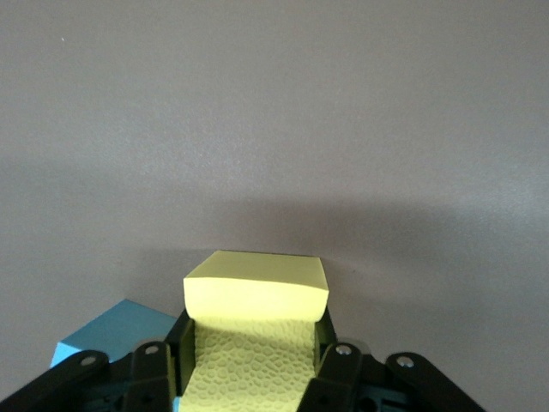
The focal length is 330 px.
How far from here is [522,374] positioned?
0.649ft

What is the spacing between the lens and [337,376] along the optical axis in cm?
9.8

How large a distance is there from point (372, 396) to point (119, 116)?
0.195m

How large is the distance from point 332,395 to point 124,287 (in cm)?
16.1

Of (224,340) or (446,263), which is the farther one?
(446,263)

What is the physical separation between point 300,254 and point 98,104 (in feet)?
0.499

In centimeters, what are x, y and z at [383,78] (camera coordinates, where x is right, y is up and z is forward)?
(6.2, 7.6, 19.2)

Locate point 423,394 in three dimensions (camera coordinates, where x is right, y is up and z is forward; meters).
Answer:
(0.041, -0.052, 0.092)

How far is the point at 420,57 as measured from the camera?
0.625 feet

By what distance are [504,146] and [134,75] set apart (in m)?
0.222

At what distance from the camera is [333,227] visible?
198 mm

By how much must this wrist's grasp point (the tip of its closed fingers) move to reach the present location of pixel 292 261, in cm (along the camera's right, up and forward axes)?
(1.8, 3.4, 1.9)

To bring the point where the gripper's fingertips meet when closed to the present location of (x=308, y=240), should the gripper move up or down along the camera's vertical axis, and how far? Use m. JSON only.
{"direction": "up", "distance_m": 0.044}

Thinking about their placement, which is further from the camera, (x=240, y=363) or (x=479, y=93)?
(x=479, y=93)

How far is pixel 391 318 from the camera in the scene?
199mm

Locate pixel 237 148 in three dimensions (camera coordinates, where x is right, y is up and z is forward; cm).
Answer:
(-2.4, 3.7, 19.7)

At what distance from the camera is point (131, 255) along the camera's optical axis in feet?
0.666

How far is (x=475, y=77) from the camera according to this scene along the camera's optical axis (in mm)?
190

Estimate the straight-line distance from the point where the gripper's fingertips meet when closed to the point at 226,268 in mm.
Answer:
39

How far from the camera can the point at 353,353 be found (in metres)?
0.114

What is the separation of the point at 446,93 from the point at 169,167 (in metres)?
0.168

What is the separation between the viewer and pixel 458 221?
0.639ft

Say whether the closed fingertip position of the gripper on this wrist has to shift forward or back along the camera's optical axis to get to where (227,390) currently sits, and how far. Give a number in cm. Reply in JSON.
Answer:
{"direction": "back", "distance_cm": 2.6}

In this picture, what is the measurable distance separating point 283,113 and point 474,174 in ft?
0.385
